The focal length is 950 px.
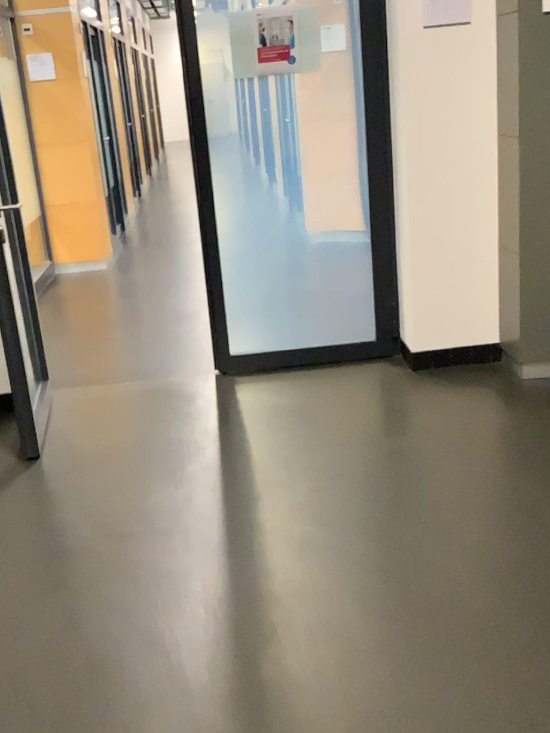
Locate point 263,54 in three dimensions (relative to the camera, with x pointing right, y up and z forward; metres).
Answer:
(-0.05, 1.47, 4.46)

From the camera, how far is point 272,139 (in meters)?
4.62

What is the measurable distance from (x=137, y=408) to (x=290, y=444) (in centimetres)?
92

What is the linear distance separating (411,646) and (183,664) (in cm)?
60

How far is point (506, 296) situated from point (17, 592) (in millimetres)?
2655

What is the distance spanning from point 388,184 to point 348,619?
8.02 ft

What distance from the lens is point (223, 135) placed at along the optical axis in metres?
4.63

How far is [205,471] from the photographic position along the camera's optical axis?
3710mm

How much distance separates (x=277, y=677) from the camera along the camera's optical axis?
240 cm

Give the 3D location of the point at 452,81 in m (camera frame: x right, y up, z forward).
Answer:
(0.80, 1.29, 4.32)

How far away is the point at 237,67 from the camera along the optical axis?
178 inches

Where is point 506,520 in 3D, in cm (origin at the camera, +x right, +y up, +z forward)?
(75, -50, 311)

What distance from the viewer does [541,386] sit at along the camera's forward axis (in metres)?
4.33

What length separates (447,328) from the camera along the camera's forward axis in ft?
15.6

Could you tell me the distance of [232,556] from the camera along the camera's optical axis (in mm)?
3024

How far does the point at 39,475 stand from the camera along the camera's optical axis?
380 centimetres
